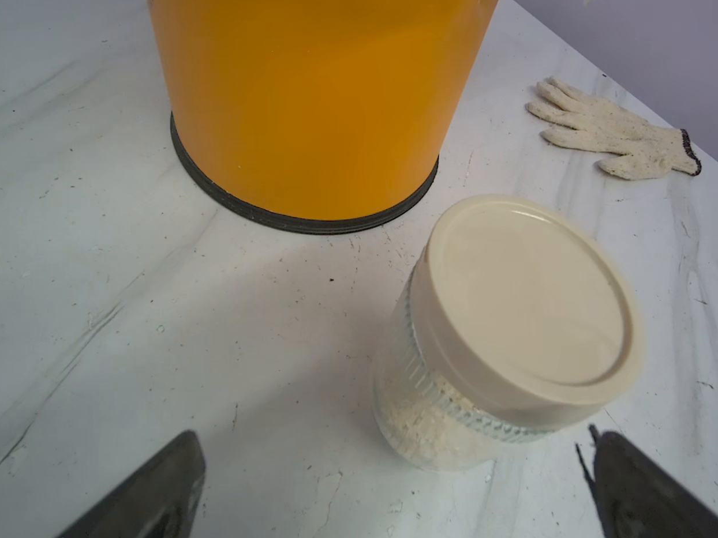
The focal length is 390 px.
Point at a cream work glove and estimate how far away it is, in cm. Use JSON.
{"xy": [599, 127], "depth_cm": 47.5}
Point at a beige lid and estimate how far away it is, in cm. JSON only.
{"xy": [523, 305], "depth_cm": 12.9}
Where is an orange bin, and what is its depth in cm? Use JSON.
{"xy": [318, 29], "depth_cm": 18.6}
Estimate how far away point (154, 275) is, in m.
0.25
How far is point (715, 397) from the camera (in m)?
0.30
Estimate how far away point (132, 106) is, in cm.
31.8
